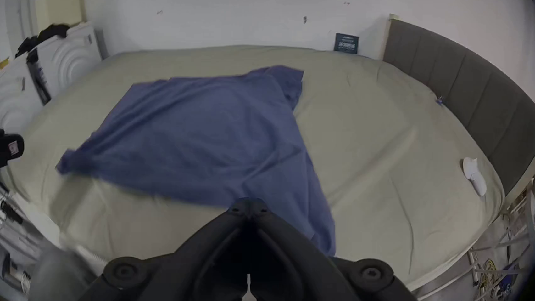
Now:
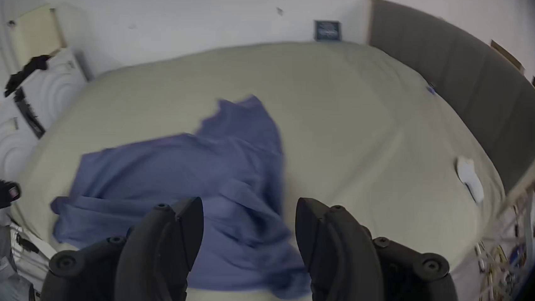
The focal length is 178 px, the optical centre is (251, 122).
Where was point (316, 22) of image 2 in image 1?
[337, 35]
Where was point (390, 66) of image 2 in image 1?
[403, 80]
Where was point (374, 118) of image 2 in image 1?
[392, 117]
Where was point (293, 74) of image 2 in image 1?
[317, 74]
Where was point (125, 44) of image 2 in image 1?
[147, 28]
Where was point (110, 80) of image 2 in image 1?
[128, 60]
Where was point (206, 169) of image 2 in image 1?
[239, 140]
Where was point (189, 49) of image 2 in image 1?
[212, 43]
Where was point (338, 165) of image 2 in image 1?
[365, 149]
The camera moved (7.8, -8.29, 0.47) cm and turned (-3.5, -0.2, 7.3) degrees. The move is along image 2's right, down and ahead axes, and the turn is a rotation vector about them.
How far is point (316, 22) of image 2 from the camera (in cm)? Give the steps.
Match in image 1: (337, 35)
Lens distortion: too large to triangulate
Estimated depth ~ 96.6 cm
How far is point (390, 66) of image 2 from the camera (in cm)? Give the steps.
Match in image 1: (403, 80)
Lens distortion: too large to triangulate
Estimated depth ~ 62.6 cm
